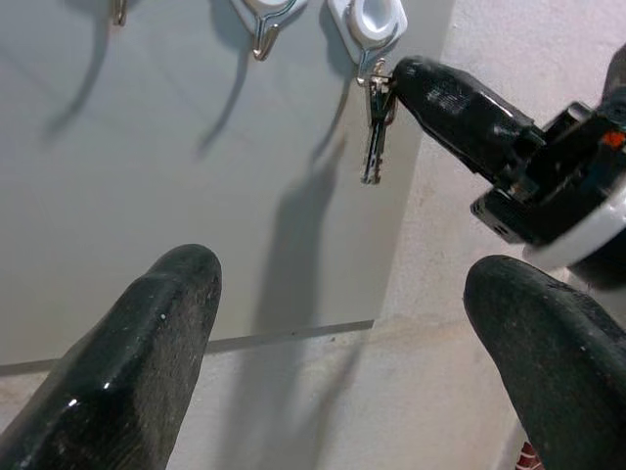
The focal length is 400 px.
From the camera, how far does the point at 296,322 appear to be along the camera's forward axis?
26.1 cm

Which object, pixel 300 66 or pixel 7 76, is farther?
pixel 300 66

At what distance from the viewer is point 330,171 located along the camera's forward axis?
23.3cm

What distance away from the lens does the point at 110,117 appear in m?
0.172

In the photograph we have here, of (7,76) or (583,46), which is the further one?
(583,46)

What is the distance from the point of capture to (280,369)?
0.268 meters

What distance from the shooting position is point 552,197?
152mm

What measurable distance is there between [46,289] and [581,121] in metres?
0.238

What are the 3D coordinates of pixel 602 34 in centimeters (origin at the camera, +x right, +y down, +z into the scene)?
(23.2, -16.5, 32.0)

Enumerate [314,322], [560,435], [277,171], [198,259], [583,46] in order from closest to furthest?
1. [560,435]
2. [198,259]
3. [277,171]
4. [314,322]
5. [583,46]

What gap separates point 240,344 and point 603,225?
19.6 cm

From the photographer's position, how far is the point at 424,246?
0.965 feet

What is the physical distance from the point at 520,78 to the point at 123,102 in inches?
10.67

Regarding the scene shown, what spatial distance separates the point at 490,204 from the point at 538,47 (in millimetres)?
198

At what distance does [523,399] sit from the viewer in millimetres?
78

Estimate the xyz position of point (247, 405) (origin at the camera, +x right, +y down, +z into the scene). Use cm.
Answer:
(-4.7, 11.4, 26.6)

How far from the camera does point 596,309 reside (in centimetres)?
7.1
